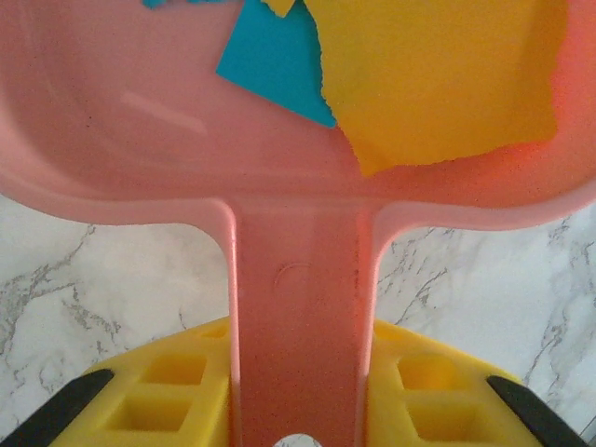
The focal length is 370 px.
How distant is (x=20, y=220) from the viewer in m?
0.10

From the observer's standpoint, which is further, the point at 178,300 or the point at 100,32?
the point at 178,300

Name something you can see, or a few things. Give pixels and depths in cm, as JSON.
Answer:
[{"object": "teal scrap", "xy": [276, 65], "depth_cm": 8.9}, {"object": "pink dustpan", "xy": [140, 130], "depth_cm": 9.0}, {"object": "orange scrap", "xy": [448, 85], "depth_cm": 8.8}]

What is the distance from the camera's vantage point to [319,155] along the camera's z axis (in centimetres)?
9.3

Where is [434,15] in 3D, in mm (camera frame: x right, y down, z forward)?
(32, -49, 85)

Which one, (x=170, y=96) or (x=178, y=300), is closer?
(x=170, y=96)

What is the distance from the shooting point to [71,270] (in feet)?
0.35

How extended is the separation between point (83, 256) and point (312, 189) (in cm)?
7.0

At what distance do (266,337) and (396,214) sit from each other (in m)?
0.03

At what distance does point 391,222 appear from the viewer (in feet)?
0.20

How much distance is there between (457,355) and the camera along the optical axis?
0.07 metres

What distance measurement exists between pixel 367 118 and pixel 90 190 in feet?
0.21

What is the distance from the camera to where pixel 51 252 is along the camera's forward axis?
10.4 cm

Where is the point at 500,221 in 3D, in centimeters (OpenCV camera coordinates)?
(3.5, 0.0, 6.2)

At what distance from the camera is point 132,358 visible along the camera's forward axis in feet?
0.24

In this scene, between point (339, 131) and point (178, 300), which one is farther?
point (178, 300)

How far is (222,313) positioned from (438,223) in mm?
79

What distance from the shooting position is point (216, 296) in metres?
0.11
